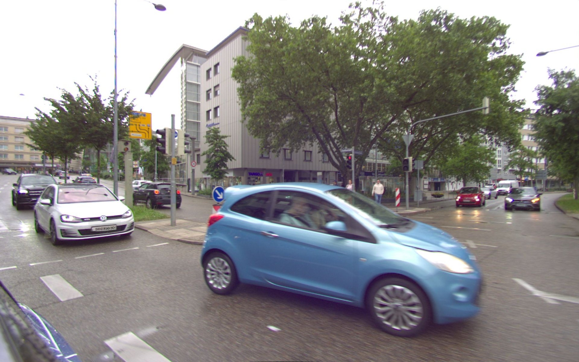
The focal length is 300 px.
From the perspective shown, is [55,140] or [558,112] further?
[55,140]

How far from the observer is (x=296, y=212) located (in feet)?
14.5

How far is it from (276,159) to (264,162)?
2.24 m

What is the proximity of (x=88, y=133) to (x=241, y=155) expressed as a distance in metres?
23.0

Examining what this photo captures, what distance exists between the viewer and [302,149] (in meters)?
37.7

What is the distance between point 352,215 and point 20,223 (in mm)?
12363

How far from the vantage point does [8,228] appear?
9.40m

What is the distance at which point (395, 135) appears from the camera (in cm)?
4222

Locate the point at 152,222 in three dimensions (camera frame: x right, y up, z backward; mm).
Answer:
(-4604, -1431, -10414)

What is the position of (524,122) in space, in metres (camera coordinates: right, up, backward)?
(24.62, 5.73, -30.90)

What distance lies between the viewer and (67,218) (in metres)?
7.24

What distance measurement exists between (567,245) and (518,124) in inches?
1143

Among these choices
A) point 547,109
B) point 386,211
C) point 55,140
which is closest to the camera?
point 386,211

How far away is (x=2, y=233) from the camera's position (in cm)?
873

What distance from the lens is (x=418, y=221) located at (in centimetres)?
370

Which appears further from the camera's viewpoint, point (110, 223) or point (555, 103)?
point (555, 103)

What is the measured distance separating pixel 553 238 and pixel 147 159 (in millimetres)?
44445

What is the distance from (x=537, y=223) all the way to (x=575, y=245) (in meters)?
4.93

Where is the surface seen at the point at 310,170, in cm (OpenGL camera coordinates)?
(393, 144, -4599)

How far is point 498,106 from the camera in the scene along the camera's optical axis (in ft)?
68.5

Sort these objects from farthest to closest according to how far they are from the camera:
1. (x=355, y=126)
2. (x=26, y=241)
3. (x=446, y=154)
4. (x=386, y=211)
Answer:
(x=446, y=154) → (x=355, y=126) → (x=26, y=241) → (x=386, y=211)

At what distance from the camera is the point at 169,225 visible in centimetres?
960
